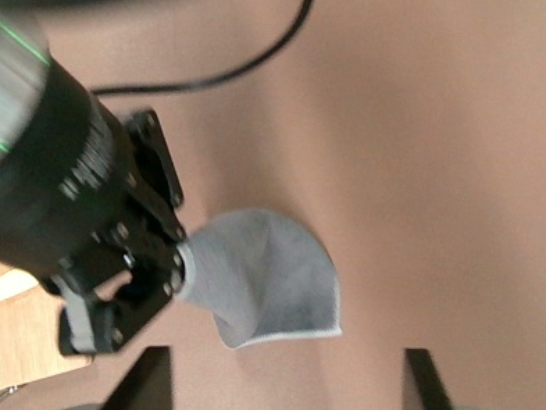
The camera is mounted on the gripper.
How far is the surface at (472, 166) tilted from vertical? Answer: Approximately 90°
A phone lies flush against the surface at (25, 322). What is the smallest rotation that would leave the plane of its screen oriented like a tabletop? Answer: Approximately 1°
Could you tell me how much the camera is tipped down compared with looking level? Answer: Approximately 78°
